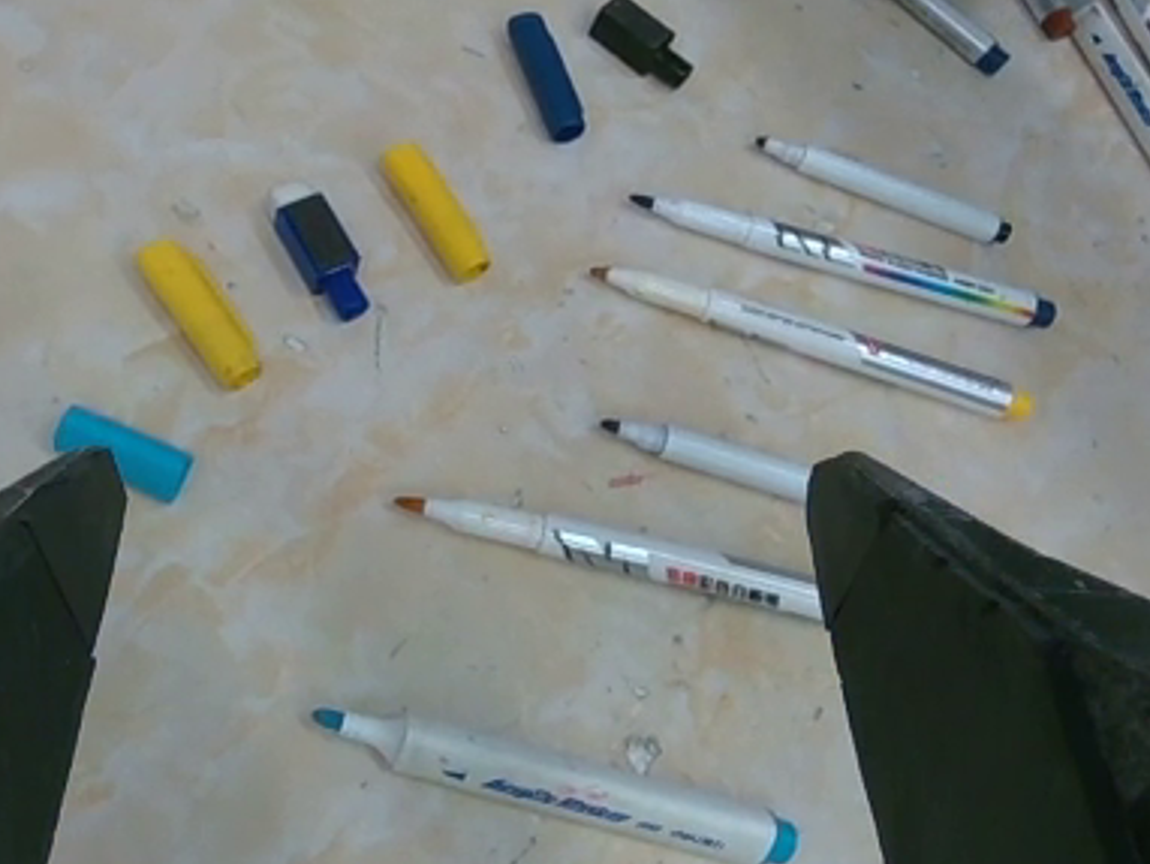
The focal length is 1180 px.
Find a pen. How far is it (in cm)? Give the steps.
Position in the image: (844, 347)
Opposite edges: (595, 267), (1030, 409)
Span in pixels = sqrt((1030 - 595)^2 + (409 - 267)^2) = 458 px
True span: about 13.3 cm
Distance from the camera = focal length * true span / span in pixels = 1180 * 13.3 / 458 = 34.3 cm
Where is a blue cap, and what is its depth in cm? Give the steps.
Position in the image: (155, 465)
Opposite edges: (60, 419), (184, 481)
Span in pixels = sqrt((184 - 60)^2 + (481 - 419)^2) = 139 px
True span: about 3.2 cm
Distance from the camera = focal length * true span / span in pixels = 1180 * 3.2 / 139 = 27.2 cm
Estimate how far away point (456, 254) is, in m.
0.32
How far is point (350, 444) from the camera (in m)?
0.29
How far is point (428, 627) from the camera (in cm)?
27.5
